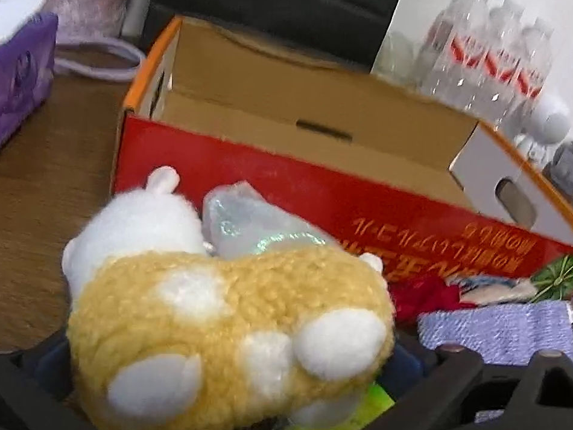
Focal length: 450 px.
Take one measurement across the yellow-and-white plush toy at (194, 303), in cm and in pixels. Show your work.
Actual size: about 8.5 cm
Endpoints: (68, 323), (381, 276)
Size in the image = sqrt((381 - 68)^2 + (323 - 276)^2) = 317 px
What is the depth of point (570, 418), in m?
0.056
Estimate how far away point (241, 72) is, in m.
0.401
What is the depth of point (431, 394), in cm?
7.7
